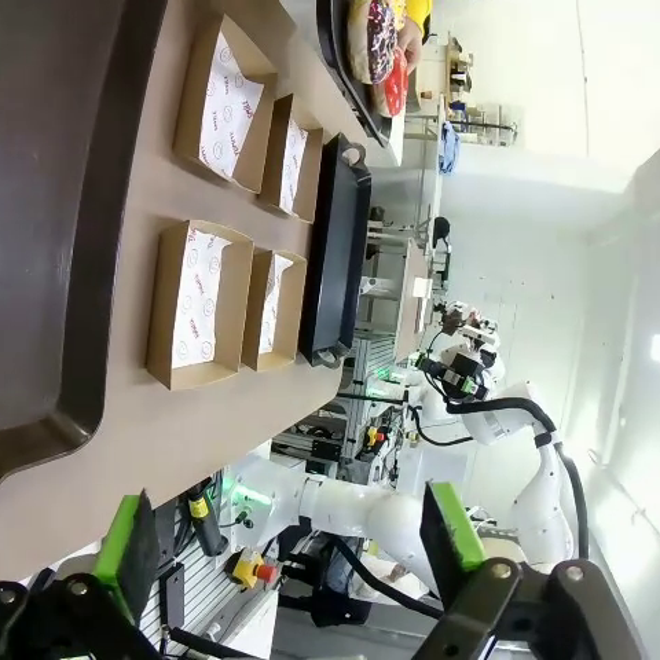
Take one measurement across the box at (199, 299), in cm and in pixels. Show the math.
True size ~ 15.7 cm
Edges: (190, 389), (208, 223)
Size in pixels = sqrt((208 - 190)**2 + (389 - 223)**2) = 167 px
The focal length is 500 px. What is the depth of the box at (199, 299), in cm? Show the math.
Depth = focal length * true size / size in pixels = 500 * 15.7 / 167 = 47.0 cm
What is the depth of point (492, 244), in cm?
468.8
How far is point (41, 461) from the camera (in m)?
0.27
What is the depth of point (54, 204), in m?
0.28
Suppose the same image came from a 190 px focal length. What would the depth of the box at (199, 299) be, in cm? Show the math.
Depth = focal length * true size / size in pixels = 190 * 15.7 / 167 = 17.9 cm
